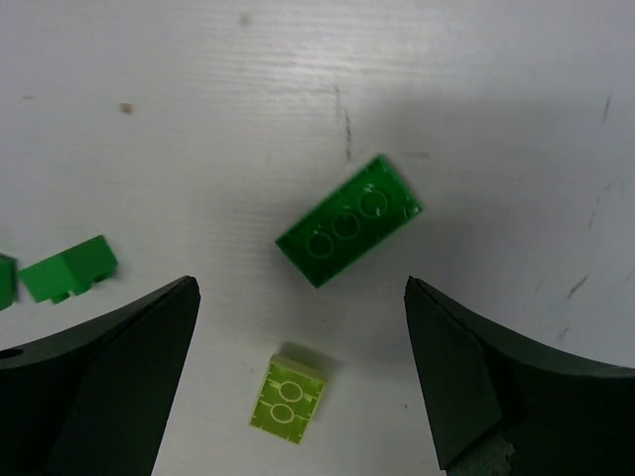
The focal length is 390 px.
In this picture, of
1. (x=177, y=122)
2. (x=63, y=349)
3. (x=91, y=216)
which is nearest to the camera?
(x=63, y=349)

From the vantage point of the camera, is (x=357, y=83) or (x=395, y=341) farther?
(x=395, y=341)

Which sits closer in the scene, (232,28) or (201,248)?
(232,28)

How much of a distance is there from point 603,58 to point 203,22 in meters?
0.17

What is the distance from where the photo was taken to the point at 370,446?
0.24 metres

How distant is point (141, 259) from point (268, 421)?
120 mm

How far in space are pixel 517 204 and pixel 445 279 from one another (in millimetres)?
49

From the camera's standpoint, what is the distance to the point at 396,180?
0.18m

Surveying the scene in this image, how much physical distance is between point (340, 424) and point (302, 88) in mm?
194

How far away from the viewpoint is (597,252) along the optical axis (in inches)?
7.16

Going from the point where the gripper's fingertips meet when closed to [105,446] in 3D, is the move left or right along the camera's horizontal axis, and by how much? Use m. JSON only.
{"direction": "left", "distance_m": 0.041}

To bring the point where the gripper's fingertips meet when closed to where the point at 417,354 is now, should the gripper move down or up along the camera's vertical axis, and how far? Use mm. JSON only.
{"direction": "down", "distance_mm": 22}

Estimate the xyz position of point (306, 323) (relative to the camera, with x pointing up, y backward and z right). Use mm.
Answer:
(-45, -221, -7)

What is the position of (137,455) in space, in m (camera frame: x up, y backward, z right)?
(-0.055, -0.100, -0.047)

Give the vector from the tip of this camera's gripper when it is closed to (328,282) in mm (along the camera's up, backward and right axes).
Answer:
(-4, -61, 12)

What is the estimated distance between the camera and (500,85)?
0.17 m

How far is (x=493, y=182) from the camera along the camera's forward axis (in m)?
0.18

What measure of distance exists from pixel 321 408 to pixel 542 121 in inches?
7.65

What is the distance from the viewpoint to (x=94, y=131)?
0.21 m

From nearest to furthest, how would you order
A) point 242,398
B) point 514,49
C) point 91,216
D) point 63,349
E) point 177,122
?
point 63,349 → point 514,49 → point 177,122 → point 91,216 → point 242,398

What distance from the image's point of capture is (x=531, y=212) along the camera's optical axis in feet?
0.60

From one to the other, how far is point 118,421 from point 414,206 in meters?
0.14

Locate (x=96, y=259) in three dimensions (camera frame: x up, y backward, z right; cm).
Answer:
(-0.9, -21.6, -12.4)

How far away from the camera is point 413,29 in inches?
6.60

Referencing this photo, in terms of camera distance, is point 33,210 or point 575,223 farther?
point 33,210

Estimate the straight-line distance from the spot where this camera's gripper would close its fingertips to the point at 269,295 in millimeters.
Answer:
75

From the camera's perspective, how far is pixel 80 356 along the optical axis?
7.6cm
